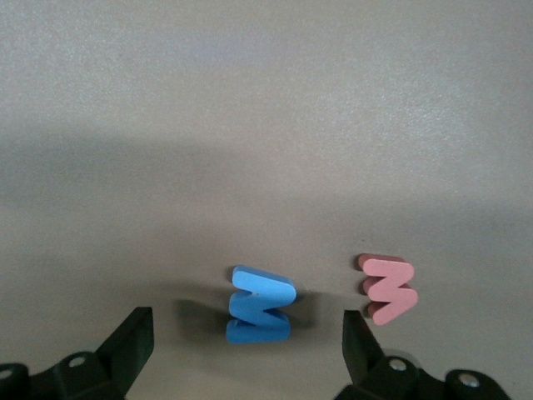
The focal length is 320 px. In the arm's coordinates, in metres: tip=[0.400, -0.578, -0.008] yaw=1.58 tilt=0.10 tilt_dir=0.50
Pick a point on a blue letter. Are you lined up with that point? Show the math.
Blue letter: at (260, 304)
Going straight down, the gripper lands at: (248, 325)
Gap right in the image ≈ 0.006 m
Gap up in the image ≈ 0.016 m
Image right, in the arm's axes = (cos(yaw), sin(yaw)) = (cos(1.58), sin(1.58)) = (-0.009, 1.000)
Image up, in the arm's axes = (-sin(yaw), cos(yaw)) = (-1.000, -0.009)
Move = gap right * image right + gap up * image up = 0.006 * (-0.009, 1.000) + 0.016 * (-1.000, -0.009) = (-0.016, 0.006) m
Target = tip + move = (0.400, -0.578) + (-0.016, 0.006) = (0.384, -0.572) m
Distance to move = sqrt((-0.016)^2 + 0.006^2) = 0.017 m
Lined up (within 0.02 m)? 0.017 < 0.02, so yes
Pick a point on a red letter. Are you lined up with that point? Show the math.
Red letter: at (389, 289)
Going straight down, the gripper lands at: (248, 325)
Gap right in the image ≈ 0.069 m
Gap up in the image ≈ 0.021 m
Image right, in the arm's axes = (cos(yaw), sin(yaw)) = (cos(1.58), sin(1.58)) = (-0.009, 1.000)
Image up, in the arm's axes = (-sin(yaw), cos(yaw)) = (-1.000, -0.009)
Move = gap right * image right + gap up * image up = 0.069 * (-0.009, 1.000) + 0.021 * (-1.000, -0.009) = (-0.022, 0.069) m
Target = tip + move = (0.400, -0.578) + (-0.022, 0.069) = (0.378, -0.509) m
Distance to move = sqrt((-0.022)^2 + 0.069^2) = 0.072 m
Lined up (within 0.02 m)? 0.072 >= 0.02, so no
